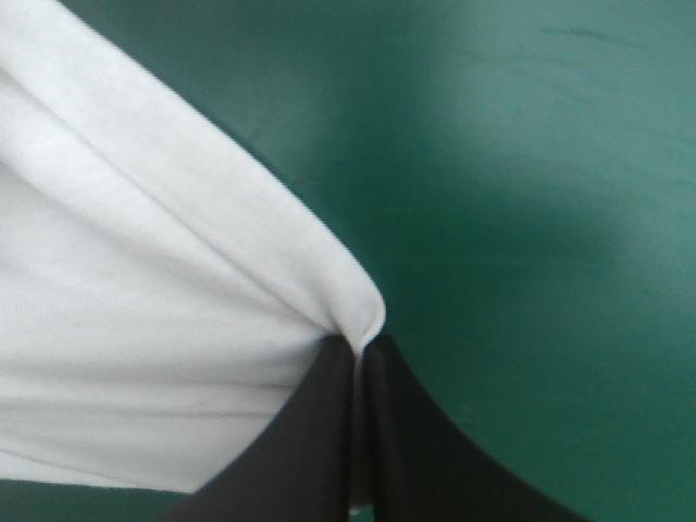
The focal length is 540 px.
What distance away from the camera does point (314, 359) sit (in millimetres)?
114

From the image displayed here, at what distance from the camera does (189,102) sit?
88mm

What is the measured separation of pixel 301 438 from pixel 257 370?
37mm

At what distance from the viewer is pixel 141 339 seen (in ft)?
0.360

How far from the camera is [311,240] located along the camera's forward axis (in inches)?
3.85

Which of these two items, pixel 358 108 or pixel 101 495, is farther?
pixel 101 495

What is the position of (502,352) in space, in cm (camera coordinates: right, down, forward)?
(3.0, 2.3, 10.4)

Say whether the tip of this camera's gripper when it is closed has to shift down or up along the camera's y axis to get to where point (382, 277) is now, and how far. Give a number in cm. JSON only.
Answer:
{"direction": "up", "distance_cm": 2.4}

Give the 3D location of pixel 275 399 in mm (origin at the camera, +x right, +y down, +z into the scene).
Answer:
(-16, 36, 119)

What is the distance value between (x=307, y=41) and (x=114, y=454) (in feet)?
0.334

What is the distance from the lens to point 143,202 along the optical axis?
98 mm

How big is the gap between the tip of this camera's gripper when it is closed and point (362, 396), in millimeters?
11

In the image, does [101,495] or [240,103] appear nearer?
[240,103]

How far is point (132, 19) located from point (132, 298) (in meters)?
0.052

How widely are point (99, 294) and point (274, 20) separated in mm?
63

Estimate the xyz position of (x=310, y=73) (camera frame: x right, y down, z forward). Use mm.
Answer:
(-6, -25, 83)

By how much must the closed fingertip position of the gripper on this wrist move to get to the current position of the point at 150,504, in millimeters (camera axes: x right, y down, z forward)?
(-49, 34, 10)

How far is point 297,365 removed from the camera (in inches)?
4.47

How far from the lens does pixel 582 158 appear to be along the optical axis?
0.293 ft

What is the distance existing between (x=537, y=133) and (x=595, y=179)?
1.3 centimetres

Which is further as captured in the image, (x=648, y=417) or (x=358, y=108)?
(x=648, y=417)

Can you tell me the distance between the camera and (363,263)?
9.9 centimetres

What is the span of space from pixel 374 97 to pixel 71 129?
53 mm

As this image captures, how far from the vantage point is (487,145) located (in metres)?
0.088

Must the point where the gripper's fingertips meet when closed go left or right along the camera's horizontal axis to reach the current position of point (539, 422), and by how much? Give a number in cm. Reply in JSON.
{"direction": "right", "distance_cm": 4.0}
